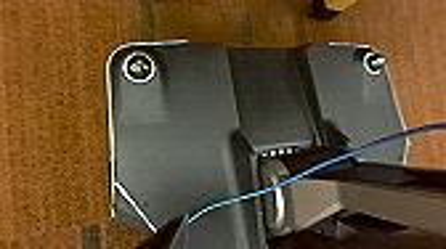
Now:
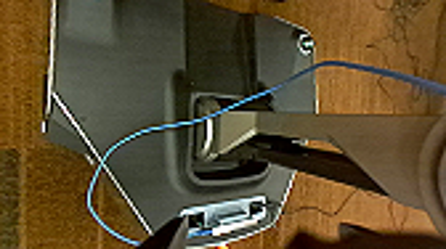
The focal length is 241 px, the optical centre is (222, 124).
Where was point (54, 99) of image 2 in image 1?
[117, 189]
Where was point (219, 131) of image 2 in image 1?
[291, 200]
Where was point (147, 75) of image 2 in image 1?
[202, 143]
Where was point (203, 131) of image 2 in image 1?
[272, 198]
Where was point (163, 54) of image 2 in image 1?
[215, 117]
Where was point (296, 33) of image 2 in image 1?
[358, 53]
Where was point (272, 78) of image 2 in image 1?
[339, 112]
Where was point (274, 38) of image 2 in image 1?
[334, 66]
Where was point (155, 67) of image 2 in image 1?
[209, 133]
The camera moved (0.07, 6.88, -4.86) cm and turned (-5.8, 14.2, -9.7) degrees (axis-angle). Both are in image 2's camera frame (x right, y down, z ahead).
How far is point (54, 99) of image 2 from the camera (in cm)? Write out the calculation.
Same point in image 1: (117, 189)
Lens distortion: small
With the camera's turn undone = (117, 189) rotated by (5.8, -14.2, 9.7) degrees = (29, 145)
Disparity in y = 145 − 99 = 46 px
Pixels from centre = 145 − 124 = 21 px
Depth = (focal length × move down − pixels from centre × move ahead) ÷ disparity = (241 × 6.88 − 21 × (-4.86)) ÷ 46 = (1658.08 − (-102.06)) ÷ 46 = 1760.14 ÷ 46 = 38.3 cm
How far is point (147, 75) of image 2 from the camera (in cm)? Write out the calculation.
Same point in image 1: (202, 143)
Lens distortion: small
With the camera's turn undone = (202, 143) rotated by (5.8, -14.2, 9.7) degrees = (139, 110)
Disparity in y = 110 − 75 = 35 px
Pixels from centre = 110 − 124 = -14 px
Depth = (focal length × move down − pixels from centre × move ahead) ÷ disparity = (241 × 6.88 − (-14) × (-4.86)) ÷ 35 = (1658.08 − 68.04) ÷ 35 = 1590.04 ÷ 35 = 45.4 cm
